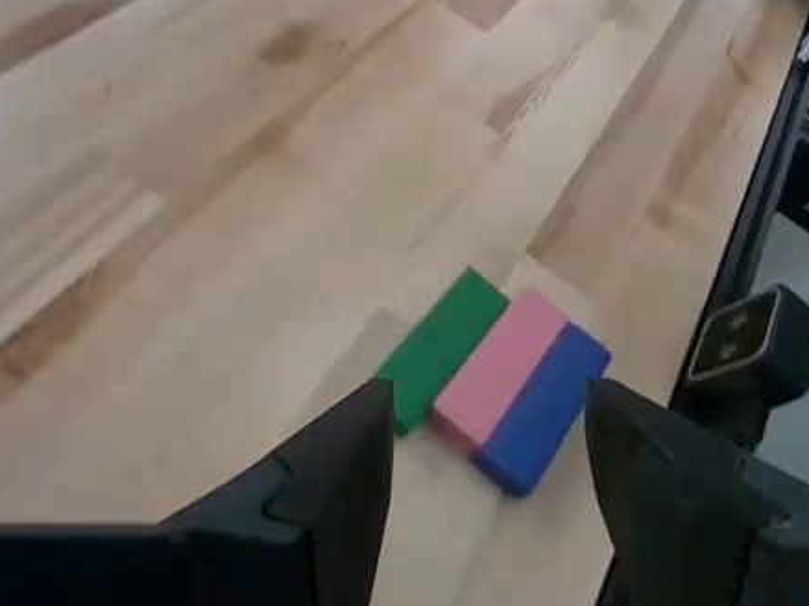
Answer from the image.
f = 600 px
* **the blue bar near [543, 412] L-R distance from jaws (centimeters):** right by 3.1
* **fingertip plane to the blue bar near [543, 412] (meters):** 0.118
